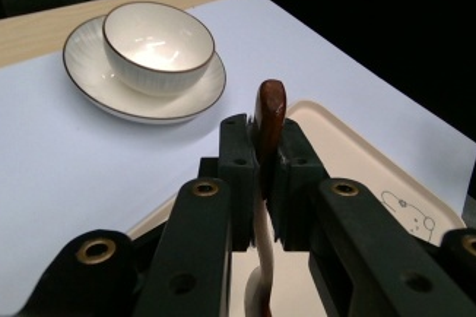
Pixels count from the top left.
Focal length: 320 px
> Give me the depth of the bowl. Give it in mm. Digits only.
373
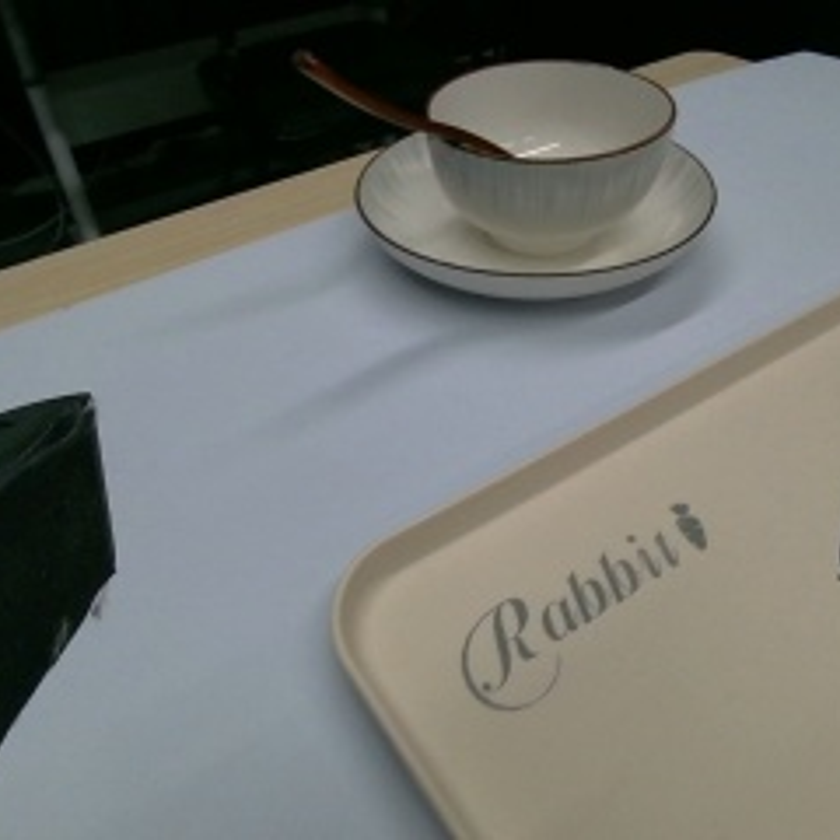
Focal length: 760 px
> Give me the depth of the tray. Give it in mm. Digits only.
216
